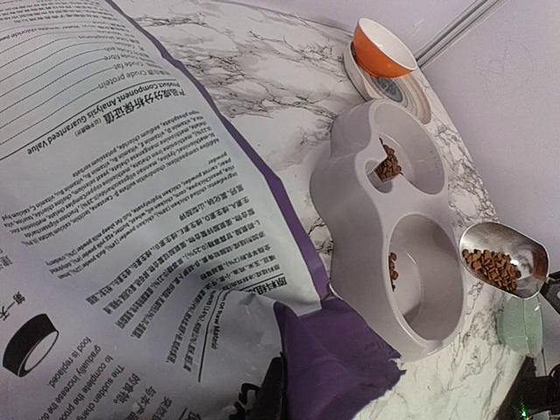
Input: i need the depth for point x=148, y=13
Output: Depth: 269 mm.
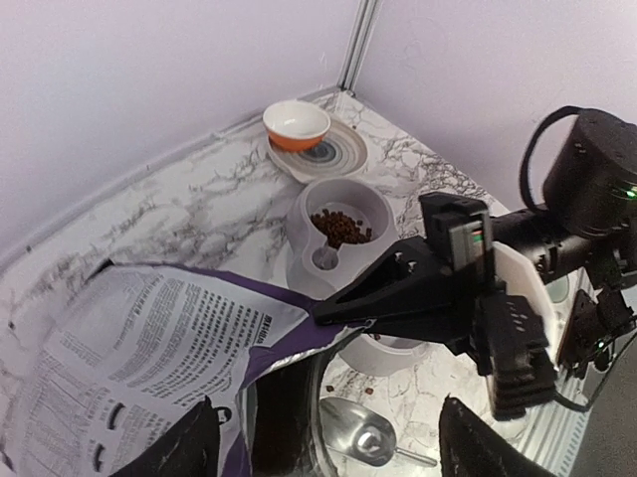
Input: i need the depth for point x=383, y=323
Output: Depth: 177 mm.
